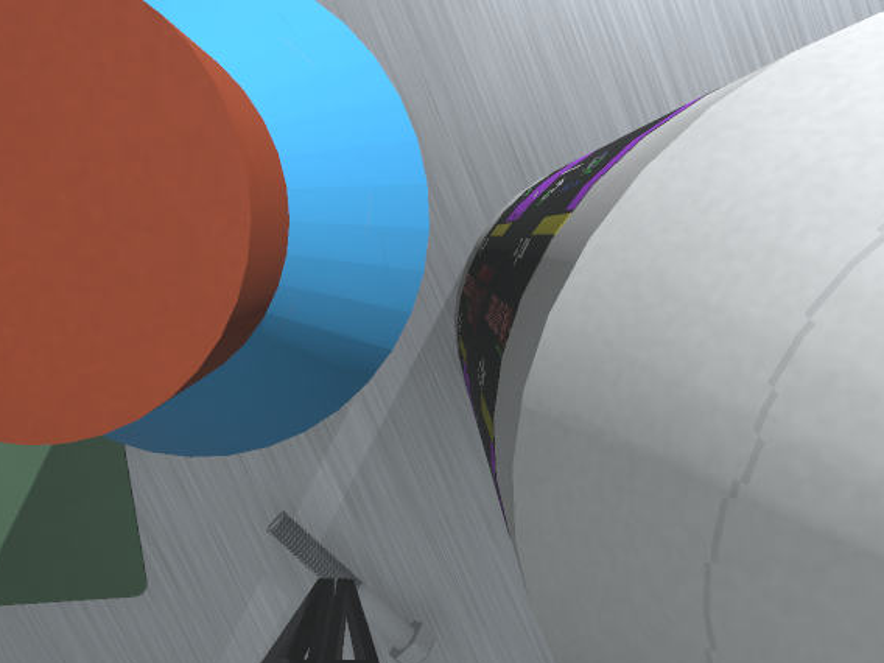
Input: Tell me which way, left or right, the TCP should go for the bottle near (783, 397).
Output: right
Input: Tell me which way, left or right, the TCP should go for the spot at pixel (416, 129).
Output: right
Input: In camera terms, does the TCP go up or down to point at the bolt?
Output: down
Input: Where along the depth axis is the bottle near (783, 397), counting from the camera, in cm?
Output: 3.7 cm
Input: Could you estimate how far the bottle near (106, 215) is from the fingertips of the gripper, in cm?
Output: 10.3 cm
